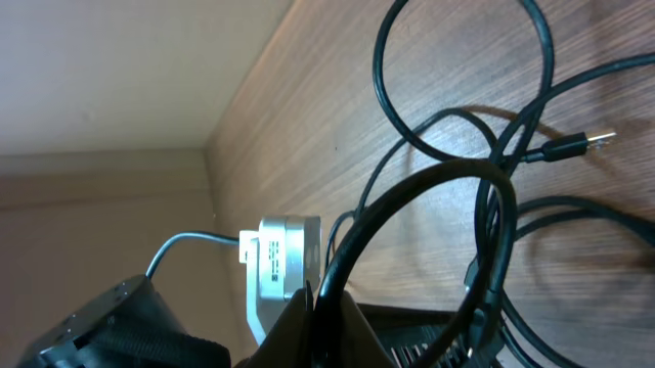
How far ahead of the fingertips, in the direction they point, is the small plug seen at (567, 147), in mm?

118 mm.

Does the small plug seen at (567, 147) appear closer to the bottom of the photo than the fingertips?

No.

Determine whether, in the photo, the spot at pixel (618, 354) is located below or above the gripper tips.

Below.

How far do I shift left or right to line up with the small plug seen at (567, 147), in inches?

5.7 in to the right.

